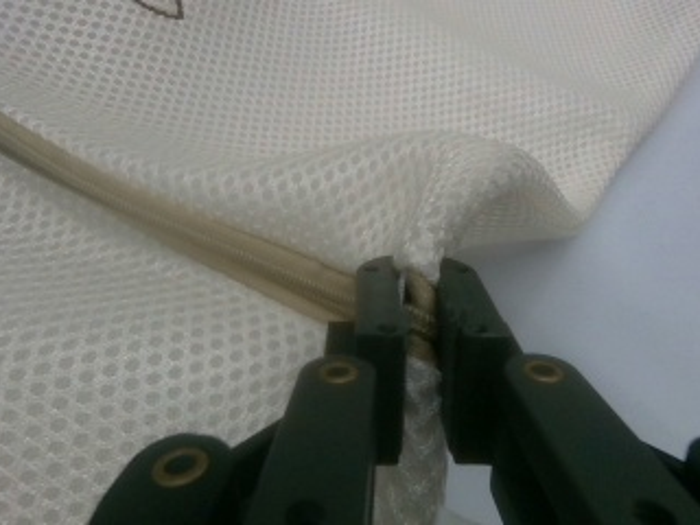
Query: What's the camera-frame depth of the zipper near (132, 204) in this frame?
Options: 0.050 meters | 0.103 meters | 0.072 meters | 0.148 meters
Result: 0.148 meters
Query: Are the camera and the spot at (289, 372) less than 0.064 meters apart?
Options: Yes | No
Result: No
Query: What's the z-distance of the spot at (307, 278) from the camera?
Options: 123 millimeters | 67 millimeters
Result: 123 millimeters
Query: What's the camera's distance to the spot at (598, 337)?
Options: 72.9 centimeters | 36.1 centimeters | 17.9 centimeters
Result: 17.9 centimeters
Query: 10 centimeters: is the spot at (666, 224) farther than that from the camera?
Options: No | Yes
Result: Yes
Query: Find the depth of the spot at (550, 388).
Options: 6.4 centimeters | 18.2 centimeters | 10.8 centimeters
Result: 6.4 centimeters
